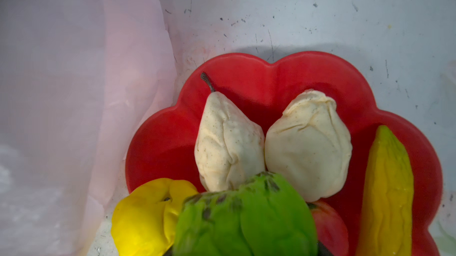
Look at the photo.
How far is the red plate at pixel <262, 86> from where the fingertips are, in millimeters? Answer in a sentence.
The red plate at pixel <262, 86> is located 122 mm from the end effector's fingertips.

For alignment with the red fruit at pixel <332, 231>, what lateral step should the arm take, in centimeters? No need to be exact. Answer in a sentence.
The sideways correction needed to align the end effector with the red fruit at pixel <332, 231> is 7 cm right.

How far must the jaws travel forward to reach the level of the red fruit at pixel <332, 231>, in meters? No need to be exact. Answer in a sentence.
Looking down the gripper's axis, the fingertips are behind the red fruit at pixel <332, 231> by 0.02 m.

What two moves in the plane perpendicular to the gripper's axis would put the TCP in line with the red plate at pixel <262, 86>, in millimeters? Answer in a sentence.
It's 18 mm right and 69 mm up in the gripper's frame.

